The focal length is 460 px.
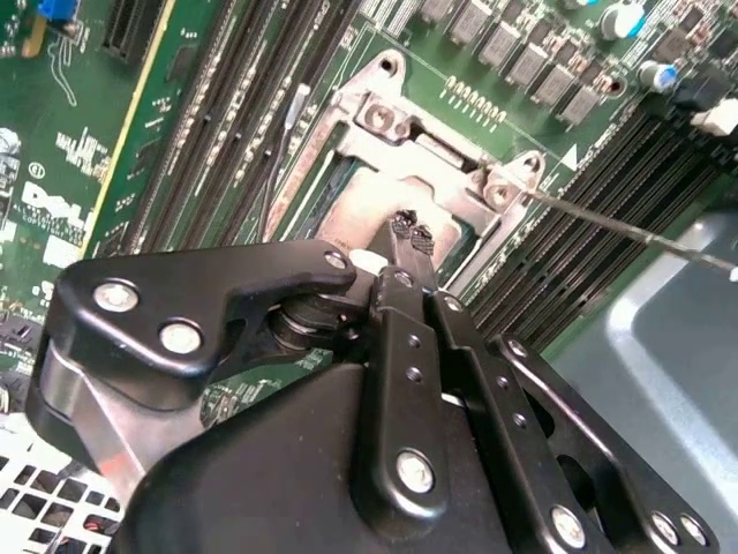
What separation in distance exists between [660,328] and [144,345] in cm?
16.4

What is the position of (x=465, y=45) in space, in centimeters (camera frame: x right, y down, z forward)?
(2.8, -6.5, 13.0)

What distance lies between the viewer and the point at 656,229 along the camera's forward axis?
16.0cm

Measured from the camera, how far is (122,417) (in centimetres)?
6.5

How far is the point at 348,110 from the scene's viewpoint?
13.8 centimetres

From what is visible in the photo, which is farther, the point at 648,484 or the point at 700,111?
the point at 700,111

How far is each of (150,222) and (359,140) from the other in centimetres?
7.7

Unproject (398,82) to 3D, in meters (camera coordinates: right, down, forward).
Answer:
(0.009, -0.057, 0.135)

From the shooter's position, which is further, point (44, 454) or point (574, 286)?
point (44, 454)

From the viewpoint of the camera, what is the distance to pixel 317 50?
0.131m

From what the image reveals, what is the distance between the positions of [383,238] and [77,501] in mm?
215

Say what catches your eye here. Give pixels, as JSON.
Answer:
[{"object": "thin wire locking lever", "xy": [624, 229]}]

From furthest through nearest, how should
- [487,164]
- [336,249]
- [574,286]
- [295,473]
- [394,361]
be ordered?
[574,286] > [487,164] > [336,249] > [394,361] > [295,473]

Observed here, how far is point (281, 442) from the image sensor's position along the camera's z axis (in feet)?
0.214

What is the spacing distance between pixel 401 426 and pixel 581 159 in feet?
0.389

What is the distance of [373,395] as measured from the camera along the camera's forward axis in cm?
7.6

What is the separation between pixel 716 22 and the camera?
129 mm

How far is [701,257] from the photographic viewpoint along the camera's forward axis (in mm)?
90
